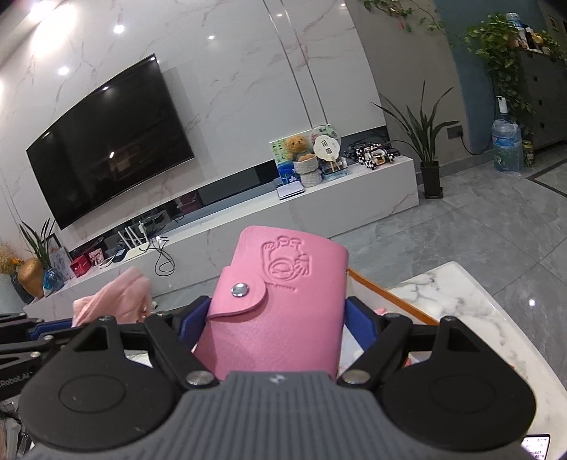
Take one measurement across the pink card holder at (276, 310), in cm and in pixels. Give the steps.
True size ≈ 6.5 cm
Edge pixels: (211, 299), (343, 314)
Size in the image = √((343 − 211)² + (314 − 299)²) = 133 px
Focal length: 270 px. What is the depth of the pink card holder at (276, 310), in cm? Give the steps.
Depth = focal length × true size ÷ size in the image = 270 × 6.5 ÷ 133 = 13.2 cm
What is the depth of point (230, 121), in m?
1.465
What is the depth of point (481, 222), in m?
1.134
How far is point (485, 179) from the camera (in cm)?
148.1
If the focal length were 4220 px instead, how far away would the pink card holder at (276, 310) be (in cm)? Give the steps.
Depth = focal length × true size ÷ size in the image = 4220 × 6.5 ÷ 133 = 206.2 cm
